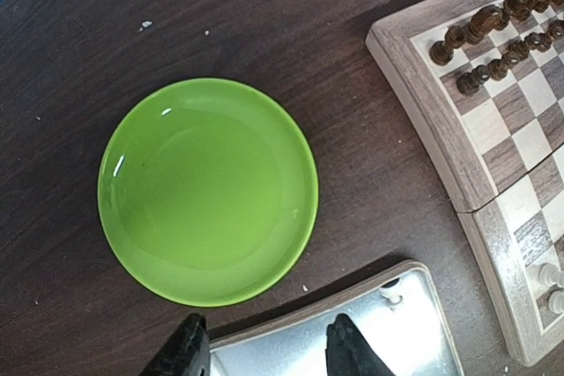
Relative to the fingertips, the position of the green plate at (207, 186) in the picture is higher.
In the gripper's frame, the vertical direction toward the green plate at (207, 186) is down.
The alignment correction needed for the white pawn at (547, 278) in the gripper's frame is 19.8 cm right and 6.2 cm down.
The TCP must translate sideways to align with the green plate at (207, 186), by 4.1 cm left.
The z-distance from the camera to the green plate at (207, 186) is 22.5 cm.
